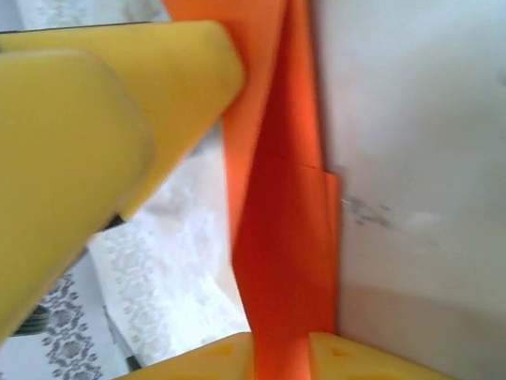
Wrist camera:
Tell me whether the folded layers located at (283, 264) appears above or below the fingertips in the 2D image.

above

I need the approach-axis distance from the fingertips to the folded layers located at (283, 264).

0.010 meters

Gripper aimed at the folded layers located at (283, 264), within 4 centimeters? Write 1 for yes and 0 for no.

1

